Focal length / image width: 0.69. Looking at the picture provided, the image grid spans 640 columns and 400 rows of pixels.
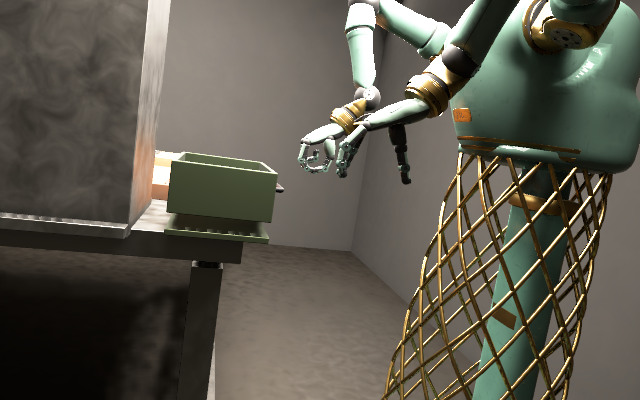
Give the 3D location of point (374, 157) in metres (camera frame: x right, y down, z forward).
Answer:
(0.442, -0.345, 3.605)

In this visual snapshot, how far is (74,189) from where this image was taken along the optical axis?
730mm

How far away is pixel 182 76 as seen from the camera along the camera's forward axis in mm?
3372

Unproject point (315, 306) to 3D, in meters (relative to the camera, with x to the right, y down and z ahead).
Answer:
(-0.025, 0.593, 2.477)

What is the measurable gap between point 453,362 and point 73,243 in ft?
2.316

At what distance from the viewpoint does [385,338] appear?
2190mm

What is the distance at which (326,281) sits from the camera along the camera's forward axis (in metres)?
2.956

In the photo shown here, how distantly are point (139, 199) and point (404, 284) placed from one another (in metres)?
2.233

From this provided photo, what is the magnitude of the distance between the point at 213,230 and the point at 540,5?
2.157 feet

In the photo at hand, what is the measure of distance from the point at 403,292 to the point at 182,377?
6.957ft

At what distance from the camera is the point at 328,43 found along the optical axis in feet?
11.754

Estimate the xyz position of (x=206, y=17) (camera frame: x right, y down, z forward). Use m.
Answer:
(-0.854, -1.373, 3.345)

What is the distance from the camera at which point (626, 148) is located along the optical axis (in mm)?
789

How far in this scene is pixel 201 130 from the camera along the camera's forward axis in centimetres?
346.5

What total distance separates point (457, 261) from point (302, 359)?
0.953m

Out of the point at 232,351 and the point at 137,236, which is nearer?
the point at 137,236

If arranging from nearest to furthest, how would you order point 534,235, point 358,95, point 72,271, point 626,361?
point 534,235 < point 358,95 < point 626,361 < point 72,271

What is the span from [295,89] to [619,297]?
274.2cm

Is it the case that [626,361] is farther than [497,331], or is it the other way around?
[626,361]

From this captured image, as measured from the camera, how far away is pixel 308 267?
3.220 meters

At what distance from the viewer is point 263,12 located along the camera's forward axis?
343.2cm

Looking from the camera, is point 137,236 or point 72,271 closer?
point 137,236

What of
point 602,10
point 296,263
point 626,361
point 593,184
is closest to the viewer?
point 602,10
